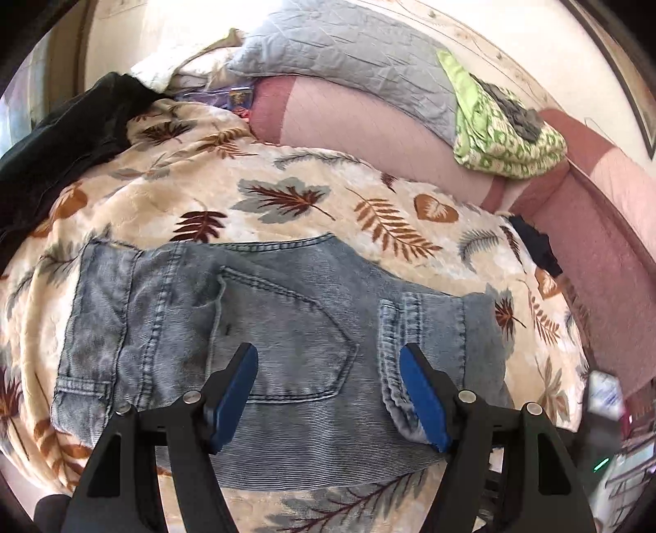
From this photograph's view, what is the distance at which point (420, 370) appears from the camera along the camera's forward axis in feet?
0.290

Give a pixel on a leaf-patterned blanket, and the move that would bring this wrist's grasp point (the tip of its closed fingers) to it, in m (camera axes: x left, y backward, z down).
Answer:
[287, 197], offset (0.059, -0.235, -0.163)

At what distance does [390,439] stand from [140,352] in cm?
20.4

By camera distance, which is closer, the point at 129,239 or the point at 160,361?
the point at 160,361

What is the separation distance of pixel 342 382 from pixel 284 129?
565mm

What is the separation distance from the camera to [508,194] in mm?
652

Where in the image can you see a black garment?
[62, 140]

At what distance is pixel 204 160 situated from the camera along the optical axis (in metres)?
0.363

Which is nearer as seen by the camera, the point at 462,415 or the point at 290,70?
the point at 462,415

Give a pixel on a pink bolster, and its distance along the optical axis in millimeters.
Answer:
(369, 127), 525 millimeters

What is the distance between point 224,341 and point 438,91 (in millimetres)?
669

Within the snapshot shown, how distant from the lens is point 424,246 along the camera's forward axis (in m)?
0.385

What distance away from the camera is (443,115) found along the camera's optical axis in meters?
0.473

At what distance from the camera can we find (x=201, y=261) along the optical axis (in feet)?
0.648

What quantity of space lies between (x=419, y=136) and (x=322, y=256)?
1.611ft

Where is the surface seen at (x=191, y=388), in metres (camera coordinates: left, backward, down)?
(0.092, -0.142, 0.073)

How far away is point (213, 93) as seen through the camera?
445mm

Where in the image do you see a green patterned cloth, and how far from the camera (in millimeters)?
[504,140], 420 millimeters

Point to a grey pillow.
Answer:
(349, 49)

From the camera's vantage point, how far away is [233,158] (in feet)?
1.346

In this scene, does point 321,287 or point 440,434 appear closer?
point 440,434

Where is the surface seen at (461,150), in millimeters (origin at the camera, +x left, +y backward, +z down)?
(-336, -497, -326)
